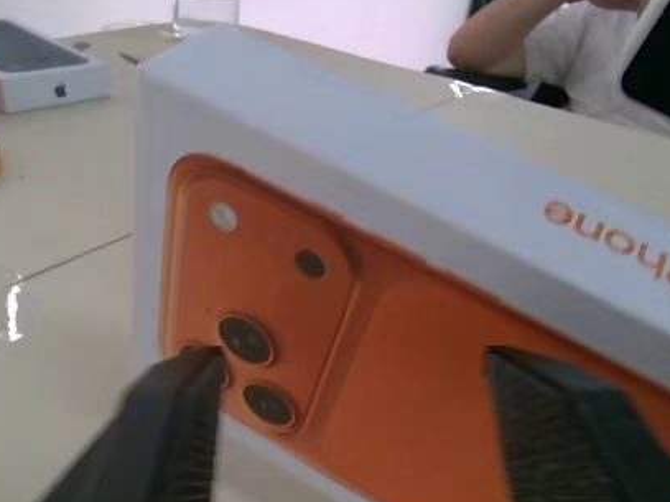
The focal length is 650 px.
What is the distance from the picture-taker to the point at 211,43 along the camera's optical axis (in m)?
0.146

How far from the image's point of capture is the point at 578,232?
12.2 cm

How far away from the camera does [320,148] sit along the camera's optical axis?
127mm

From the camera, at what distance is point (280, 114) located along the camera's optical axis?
0.435ft

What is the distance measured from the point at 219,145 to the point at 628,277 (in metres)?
0.082

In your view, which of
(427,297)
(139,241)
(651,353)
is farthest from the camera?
(139,241)

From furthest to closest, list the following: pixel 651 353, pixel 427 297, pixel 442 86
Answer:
pixel 442 86, pixel 427 297, pixel 651 353

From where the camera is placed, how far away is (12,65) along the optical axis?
495mm

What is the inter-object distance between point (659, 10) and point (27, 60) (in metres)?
0.477

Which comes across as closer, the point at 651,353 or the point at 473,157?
the point at 651,353

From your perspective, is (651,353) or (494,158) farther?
(494,158)

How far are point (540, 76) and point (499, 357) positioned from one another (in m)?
1.138

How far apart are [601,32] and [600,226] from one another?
3.553 ft

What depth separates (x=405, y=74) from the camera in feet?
2.387

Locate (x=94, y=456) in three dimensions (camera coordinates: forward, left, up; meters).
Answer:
(0.070, 0.027, -0.023)

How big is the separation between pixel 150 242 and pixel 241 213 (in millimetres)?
31

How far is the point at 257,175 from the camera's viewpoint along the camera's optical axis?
13.5 centimetres

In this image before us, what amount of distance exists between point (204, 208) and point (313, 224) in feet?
0.091

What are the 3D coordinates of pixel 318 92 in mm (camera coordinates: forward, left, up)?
(140, 4, 33)

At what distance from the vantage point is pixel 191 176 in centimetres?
14.3

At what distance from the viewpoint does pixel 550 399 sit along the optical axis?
90 mm

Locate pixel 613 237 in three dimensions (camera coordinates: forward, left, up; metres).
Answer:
(0.122, -0.051, 0.002)

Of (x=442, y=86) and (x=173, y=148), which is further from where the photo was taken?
(x=442, y=86)
